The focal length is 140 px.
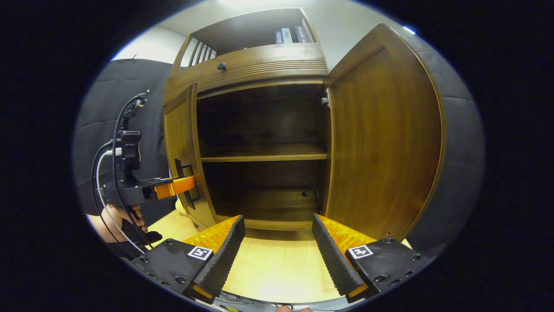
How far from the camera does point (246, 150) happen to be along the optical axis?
18.28 inches

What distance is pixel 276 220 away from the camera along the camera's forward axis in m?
0.46

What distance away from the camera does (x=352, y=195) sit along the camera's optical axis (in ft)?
0.67

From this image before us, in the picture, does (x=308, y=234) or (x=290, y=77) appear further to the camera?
(x=308, y=234)

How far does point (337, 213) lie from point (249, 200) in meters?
0.44

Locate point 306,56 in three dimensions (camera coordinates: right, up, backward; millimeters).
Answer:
(75, 303, -262)

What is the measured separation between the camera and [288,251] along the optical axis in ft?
1.32

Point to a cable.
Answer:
[97,173]

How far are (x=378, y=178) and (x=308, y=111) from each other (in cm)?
55.9

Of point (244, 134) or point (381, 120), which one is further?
point (244, 134)

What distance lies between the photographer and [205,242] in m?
0.08

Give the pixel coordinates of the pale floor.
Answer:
(277, 268)

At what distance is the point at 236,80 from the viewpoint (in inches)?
11.63

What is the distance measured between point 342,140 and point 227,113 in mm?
597

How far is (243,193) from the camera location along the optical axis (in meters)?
0.69

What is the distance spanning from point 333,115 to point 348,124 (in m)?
0.08

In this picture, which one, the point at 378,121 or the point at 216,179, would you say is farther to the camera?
the point at 216,179

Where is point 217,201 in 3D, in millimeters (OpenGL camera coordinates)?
(-291, -230, -598)

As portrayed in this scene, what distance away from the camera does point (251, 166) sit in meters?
0.71
